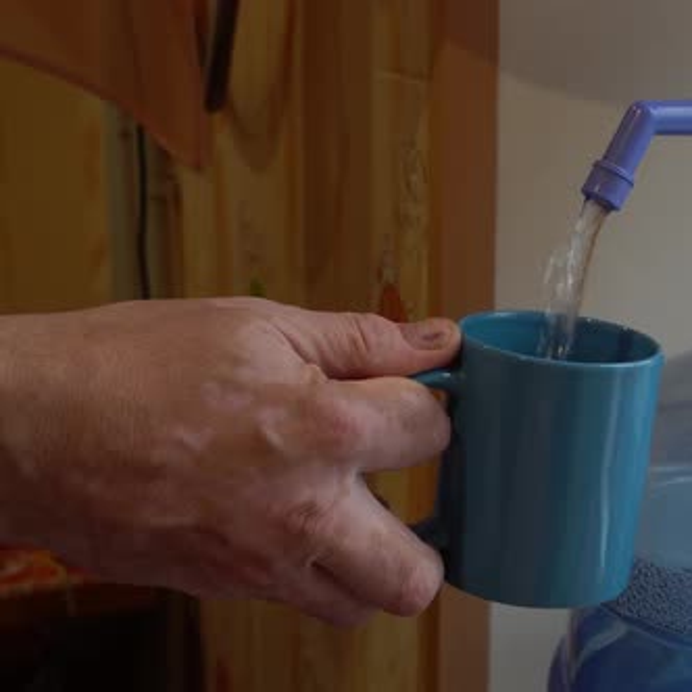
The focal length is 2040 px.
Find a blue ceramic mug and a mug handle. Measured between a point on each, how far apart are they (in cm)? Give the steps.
Blue ceramic mug: at (545, 461), depth: about 73.4 cm
Mug handle: at (434, 522), depth: about 77.4 cm
Offset in the image plane: about 5.0 cm
Depth offset = 77.4 - 73.4 = 4.0 cm
Total distance = sqrt(offset in the image plane^2 + depth offset^2) = sqrt(5.0^2 + 4.0^2) = 6.4 cm
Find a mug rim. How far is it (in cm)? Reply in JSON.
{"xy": [551, 361], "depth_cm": 72.7}
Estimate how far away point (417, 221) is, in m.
0.986
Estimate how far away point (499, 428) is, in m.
0.737
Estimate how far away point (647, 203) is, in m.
1.006
